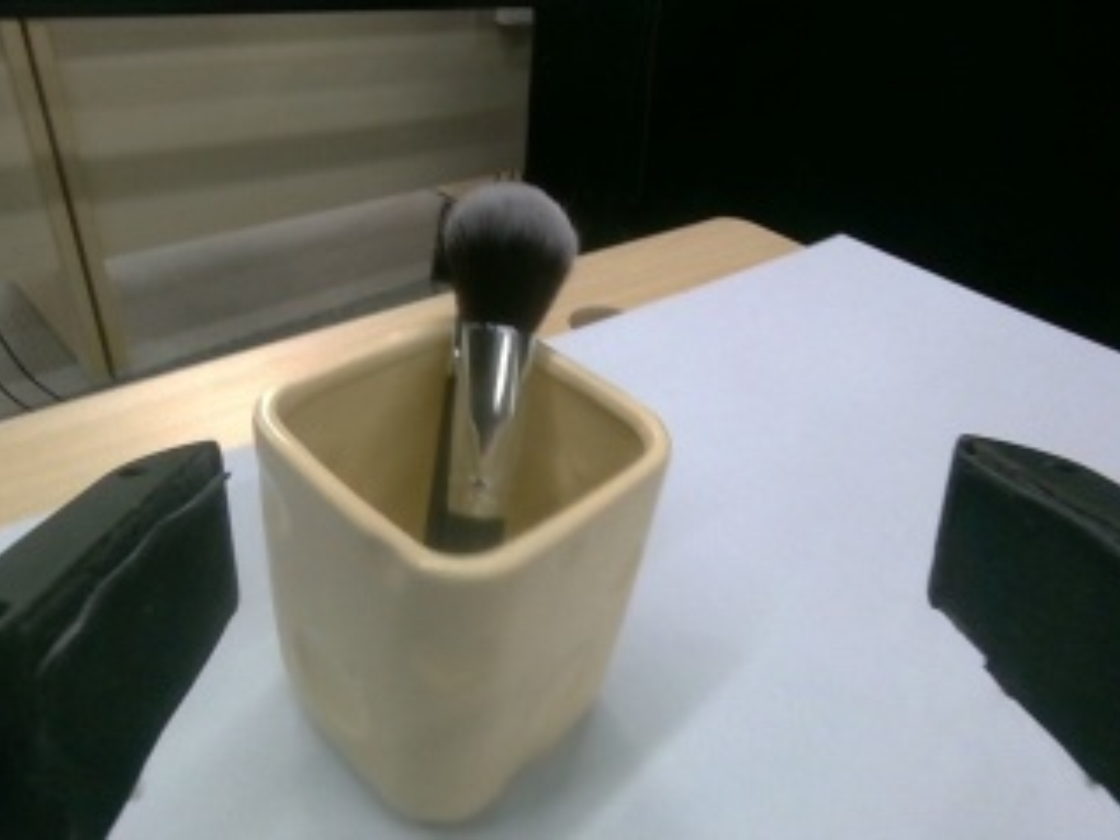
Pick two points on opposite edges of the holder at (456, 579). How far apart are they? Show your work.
Physical span: about 9.7 cm
Opposite edges: (264, 516), (618, 626)
Span in the image = sqrt((618 - 264)^2 + (626 - 516)^2) = 371 px
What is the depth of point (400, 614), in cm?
15.4
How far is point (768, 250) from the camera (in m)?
0.61
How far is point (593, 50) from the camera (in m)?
1.26
